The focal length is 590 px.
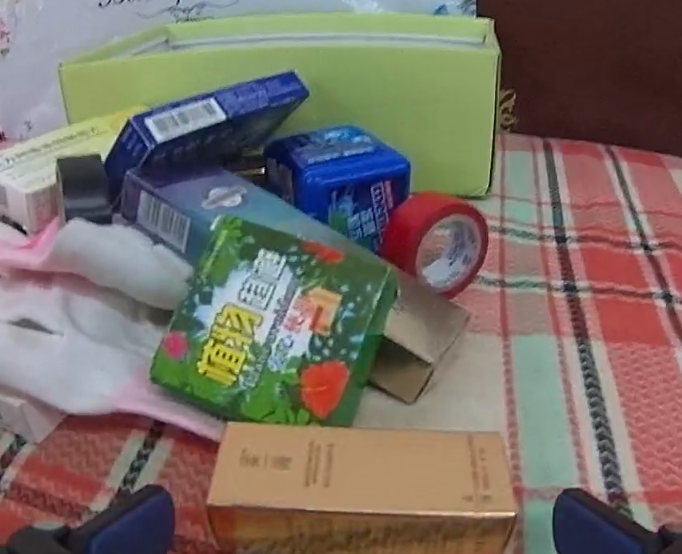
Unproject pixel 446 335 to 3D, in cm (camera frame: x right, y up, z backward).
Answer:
(3.7, -2.0, -20.8)

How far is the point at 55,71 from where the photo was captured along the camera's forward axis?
1.670ft

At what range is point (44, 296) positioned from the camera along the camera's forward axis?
19.8 centimetres

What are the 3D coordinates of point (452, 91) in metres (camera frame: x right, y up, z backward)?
(0.059, 0.100, -0.304)

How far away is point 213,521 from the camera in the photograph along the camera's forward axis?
0.143m

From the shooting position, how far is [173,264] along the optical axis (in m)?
0.219

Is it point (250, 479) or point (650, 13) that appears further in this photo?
point (650, 13)

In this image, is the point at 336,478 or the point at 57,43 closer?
the point at 336,478

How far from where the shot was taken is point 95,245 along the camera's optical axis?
0.193 m

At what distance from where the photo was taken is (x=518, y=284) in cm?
27.1

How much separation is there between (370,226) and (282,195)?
1.71 inches

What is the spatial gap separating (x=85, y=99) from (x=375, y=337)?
27.7 centimetres

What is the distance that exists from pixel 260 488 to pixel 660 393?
0.507ft

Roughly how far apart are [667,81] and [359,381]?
15.70 inches

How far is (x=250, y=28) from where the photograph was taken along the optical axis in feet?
1.501

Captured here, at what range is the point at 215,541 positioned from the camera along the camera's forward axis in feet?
0.486

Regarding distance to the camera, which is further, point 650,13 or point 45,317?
point 650,13

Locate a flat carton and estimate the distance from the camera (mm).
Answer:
(364, 497), 140 mm
